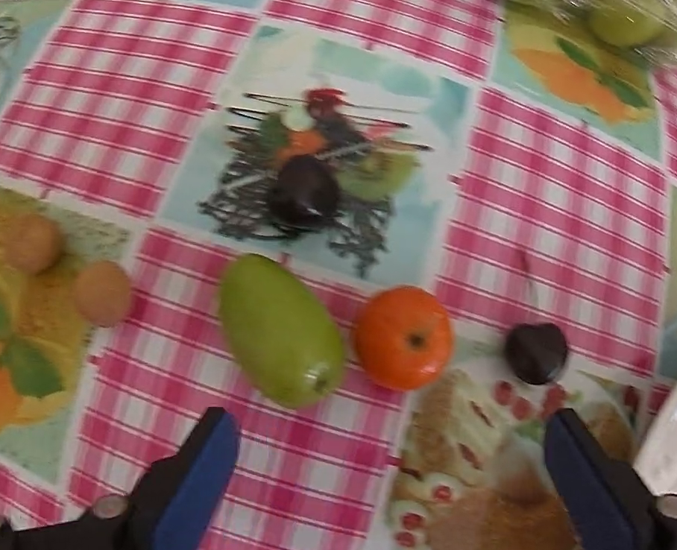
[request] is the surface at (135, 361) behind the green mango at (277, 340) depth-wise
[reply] yes
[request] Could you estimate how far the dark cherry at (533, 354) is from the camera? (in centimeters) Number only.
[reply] 16.4
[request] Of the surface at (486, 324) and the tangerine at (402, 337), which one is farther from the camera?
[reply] surface at (486, 324)
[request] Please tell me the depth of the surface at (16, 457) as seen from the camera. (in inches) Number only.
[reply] 6.0
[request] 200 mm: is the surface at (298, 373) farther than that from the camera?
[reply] no
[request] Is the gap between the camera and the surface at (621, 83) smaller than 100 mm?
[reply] no
